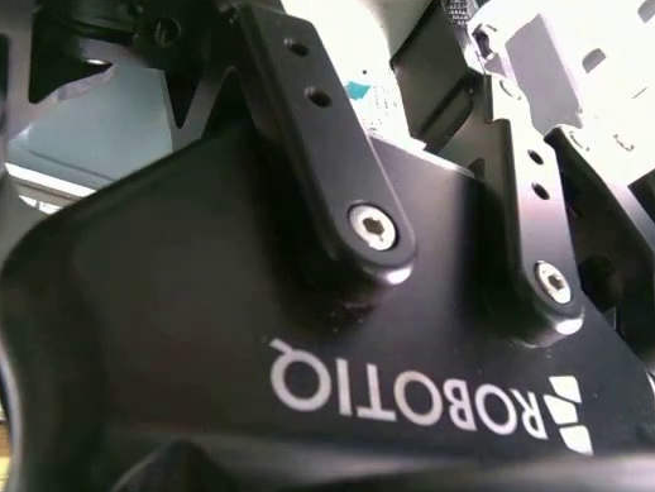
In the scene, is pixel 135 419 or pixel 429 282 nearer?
pixel 135 419

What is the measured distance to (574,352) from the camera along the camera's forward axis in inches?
3.51

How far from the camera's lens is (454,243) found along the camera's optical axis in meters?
0.09

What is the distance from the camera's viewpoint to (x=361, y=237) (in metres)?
0.07

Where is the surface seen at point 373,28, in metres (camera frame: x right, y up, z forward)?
(0.014, 0.066, 0.152)

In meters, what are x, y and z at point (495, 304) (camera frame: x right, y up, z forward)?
(0.029, -0.010, 0.085)

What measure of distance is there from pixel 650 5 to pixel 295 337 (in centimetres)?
36.5

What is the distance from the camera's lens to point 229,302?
67mm

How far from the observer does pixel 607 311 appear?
0.12m

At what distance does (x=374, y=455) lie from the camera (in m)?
0.06

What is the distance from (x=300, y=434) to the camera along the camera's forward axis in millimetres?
60

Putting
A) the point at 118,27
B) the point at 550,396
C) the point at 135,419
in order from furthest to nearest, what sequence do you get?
the point at 118,27
the point at 550,396
the point at 135,419

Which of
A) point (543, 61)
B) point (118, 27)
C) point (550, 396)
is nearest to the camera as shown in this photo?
point (550, 396)

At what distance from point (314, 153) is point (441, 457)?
1.86 inches

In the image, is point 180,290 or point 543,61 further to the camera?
point 543,61

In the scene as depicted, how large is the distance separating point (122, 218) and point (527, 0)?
16.5cm

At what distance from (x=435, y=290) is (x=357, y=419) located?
28 millimetres

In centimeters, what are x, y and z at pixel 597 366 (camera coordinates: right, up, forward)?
(5.0, -2.2, 9.0)

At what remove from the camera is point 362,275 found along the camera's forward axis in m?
0.07

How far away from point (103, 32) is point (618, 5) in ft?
1.08

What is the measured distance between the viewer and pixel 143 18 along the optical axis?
0.372 feet

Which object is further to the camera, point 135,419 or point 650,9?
point 650,9

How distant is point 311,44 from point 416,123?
0.207 feet
